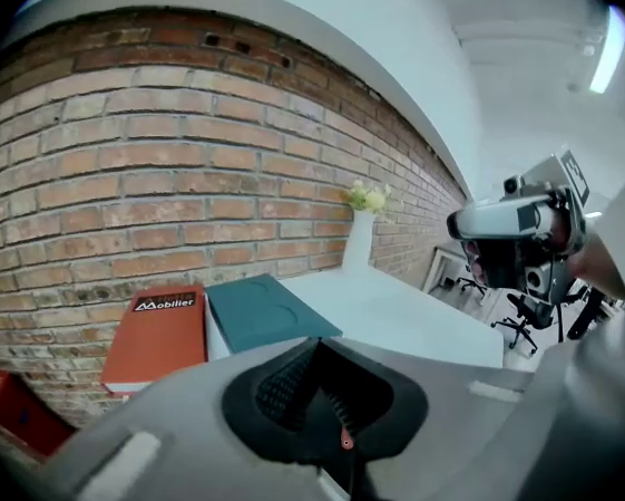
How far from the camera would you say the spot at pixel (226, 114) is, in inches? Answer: About 11.8 inches from the camera.
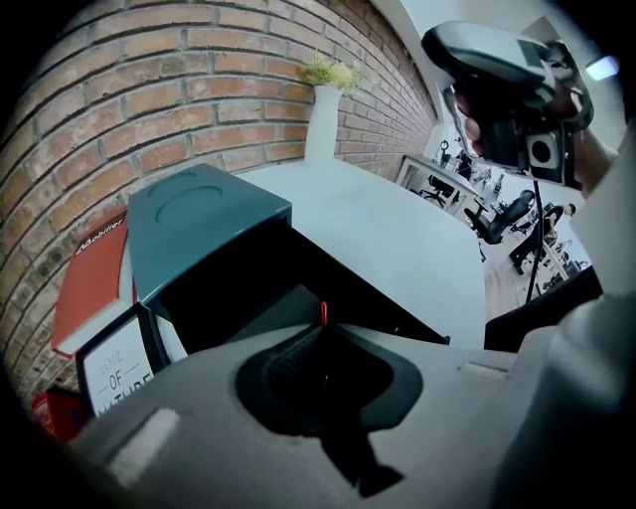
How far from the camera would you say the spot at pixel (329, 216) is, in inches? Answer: About 10.9 inches from the camera.
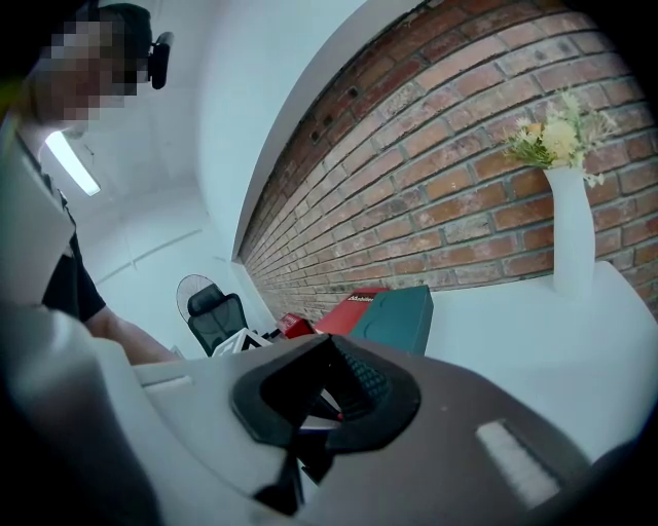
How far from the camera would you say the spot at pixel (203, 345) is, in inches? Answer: About 38.3 inches from the camera.
